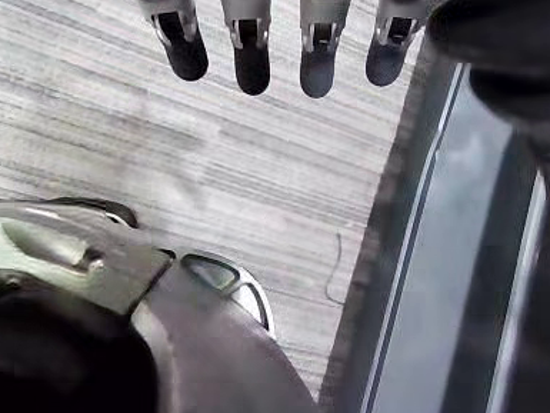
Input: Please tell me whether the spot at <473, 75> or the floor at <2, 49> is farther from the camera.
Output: The floor at <2, 49>
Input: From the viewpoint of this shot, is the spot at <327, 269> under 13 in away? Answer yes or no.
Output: No
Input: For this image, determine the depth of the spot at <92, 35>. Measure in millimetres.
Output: 550 mm
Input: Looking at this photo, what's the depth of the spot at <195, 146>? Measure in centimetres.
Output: 58.7 cm
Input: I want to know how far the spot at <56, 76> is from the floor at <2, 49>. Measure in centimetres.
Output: 6.4 cm
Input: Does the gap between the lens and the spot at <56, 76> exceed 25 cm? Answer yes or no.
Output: Yes
